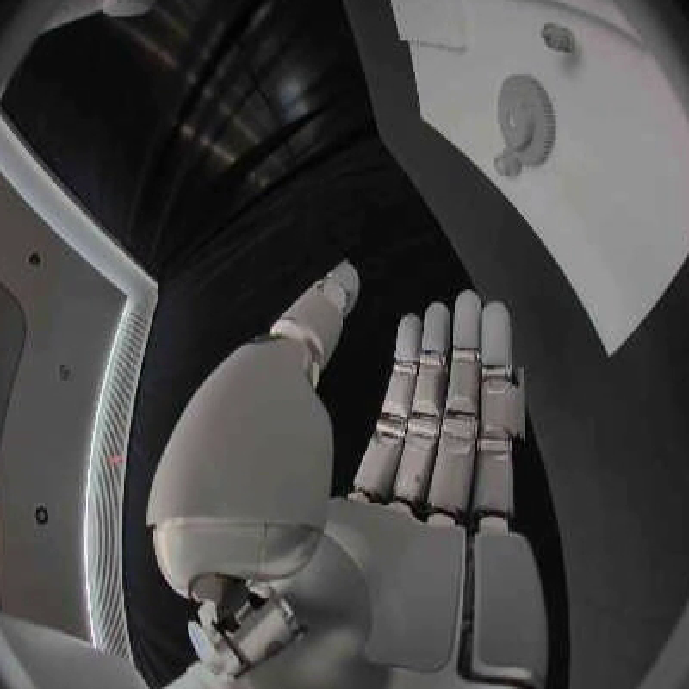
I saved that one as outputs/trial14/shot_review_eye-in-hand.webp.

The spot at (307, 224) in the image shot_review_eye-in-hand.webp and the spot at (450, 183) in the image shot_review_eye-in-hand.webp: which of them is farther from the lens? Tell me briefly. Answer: Farther: the spot at (307, 224) in the image shot_review_eye-in-hand.webp
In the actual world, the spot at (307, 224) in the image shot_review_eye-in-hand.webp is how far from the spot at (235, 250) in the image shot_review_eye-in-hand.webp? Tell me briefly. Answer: Around 50 centimetres.
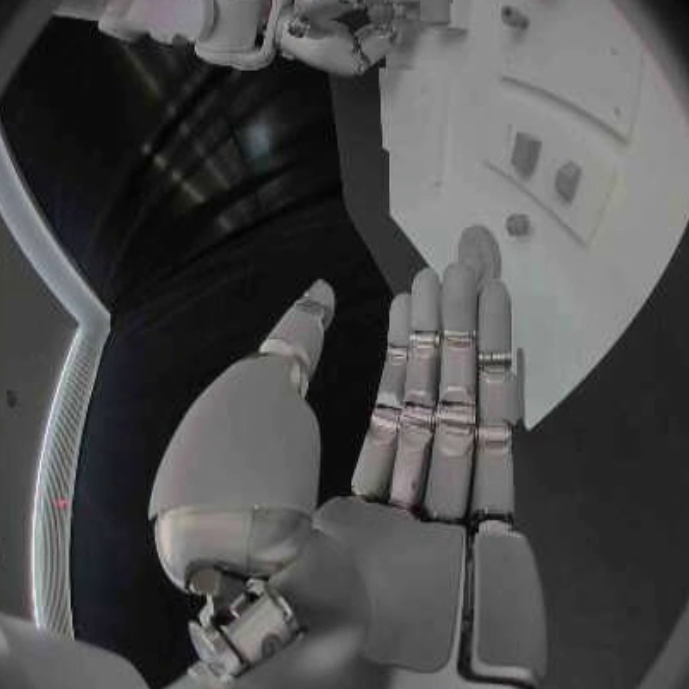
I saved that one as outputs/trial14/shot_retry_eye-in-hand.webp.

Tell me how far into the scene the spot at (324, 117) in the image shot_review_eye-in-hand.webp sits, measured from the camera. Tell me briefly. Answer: The spot at (324, 117) in the image shot_review_eye-in-hand.webp sits about 104 centimetres away.
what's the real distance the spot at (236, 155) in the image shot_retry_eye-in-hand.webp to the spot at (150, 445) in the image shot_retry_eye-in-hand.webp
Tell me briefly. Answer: approx 121 centimetres
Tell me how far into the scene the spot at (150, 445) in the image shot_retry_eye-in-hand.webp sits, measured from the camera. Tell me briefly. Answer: Depth: 78 centimetres.
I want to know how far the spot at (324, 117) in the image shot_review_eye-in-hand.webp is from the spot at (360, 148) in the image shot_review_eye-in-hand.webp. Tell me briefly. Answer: They're about 24 centimetres apart.
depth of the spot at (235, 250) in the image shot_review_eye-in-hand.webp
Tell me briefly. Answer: It's about 124 centimetres away.
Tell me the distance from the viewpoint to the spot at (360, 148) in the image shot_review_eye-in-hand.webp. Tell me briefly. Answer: Approximately 115 centimetres.
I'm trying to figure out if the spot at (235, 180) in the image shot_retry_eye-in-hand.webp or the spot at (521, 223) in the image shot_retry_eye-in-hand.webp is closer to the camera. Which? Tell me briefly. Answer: The spot at (521, 223) in the image shot_retry_eye-in-hand.webp.
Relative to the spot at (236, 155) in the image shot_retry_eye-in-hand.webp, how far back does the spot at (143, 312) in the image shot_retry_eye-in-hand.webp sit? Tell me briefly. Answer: Close to 21 centimetres.
